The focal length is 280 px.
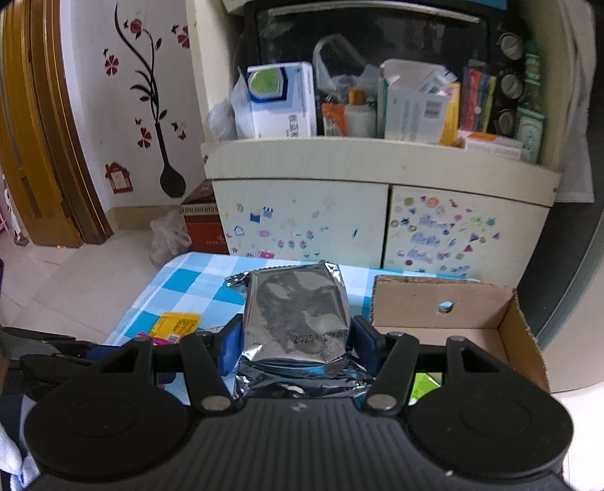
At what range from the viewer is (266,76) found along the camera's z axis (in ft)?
1.07

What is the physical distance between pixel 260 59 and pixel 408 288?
39.4 centimetres

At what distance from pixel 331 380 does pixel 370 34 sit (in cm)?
45.5

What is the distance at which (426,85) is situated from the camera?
0.25 metres

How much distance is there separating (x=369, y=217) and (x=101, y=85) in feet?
3.91

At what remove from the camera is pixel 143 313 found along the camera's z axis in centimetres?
39.7

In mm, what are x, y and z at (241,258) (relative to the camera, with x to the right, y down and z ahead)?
(-103, 7, 487)

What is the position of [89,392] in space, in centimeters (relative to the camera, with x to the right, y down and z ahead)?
(-5.2, 3.4, 4.8)

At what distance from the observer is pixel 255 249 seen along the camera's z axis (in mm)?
475

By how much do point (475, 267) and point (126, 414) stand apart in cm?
47.3

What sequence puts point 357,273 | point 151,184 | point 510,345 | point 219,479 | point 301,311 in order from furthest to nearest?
1. point 151,184
2. point 357,273
3. point 510,345
4. point 301,311
5. point 219,479

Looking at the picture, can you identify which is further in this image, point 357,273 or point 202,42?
point 357,273

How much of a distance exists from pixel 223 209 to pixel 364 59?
1.093 ft

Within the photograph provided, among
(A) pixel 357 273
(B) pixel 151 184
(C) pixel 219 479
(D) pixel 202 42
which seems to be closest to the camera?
(C) pixel 219 479

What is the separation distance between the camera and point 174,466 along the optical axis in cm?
3.5

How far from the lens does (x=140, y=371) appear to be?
0.06 meters

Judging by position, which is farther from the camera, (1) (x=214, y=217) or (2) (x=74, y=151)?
(2) (x=74, y=151)

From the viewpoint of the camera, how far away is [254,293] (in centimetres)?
13.4

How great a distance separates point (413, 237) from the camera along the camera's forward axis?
39.0 cm

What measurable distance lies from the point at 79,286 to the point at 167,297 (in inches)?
33.26

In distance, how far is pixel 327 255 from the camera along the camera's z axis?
17.59 inches

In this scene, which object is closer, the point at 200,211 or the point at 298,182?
the point at 298,182

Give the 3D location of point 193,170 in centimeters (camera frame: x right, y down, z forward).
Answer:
(-39.8, -31.5, 96.6)
